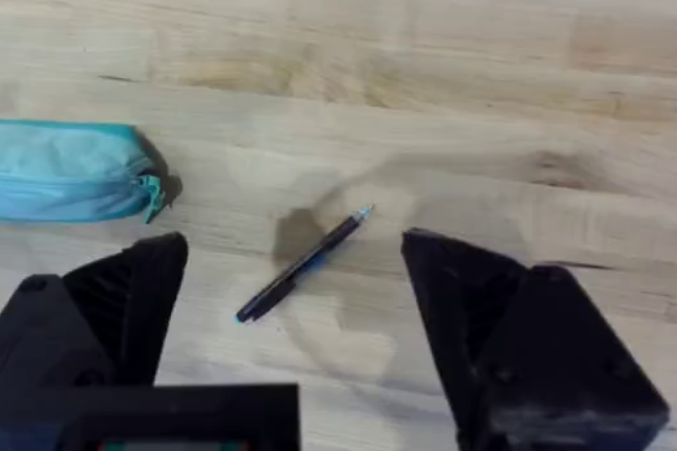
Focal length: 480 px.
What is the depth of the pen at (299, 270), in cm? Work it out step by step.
True span ≈ 14.5 cm
Opposite edges: (241, 321), (373, 206)
Apparent span = √((373 - 241)² + (321 - 206)²) = 175 px
Depth = focal length × true span / apparent span = 480 × 14.5 / 175 = 39.8 cm
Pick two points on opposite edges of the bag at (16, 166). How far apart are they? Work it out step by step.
True span ≈ 8.3 cm
Opposite edges: (14, 219), (18, 120)
Apparent span = √((18 - 14)² + (219 - 120)²) = 99 px
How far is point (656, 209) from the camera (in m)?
0.363
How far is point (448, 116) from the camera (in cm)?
38.0
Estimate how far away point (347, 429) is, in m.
0.394
